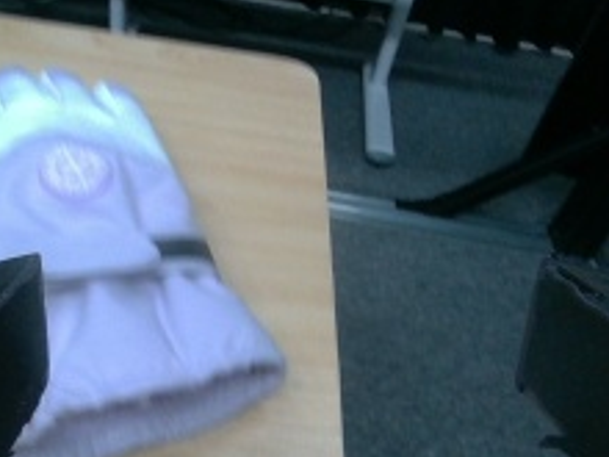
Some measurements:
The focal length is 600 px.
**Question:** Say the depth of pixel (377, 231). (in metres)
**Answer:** 1.304 metres.

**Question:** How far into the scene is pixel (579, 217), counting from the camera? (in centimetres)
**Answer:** 131.9 centimetres.

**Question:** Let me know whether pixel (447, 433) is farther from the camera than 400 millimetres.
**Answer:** Yes.

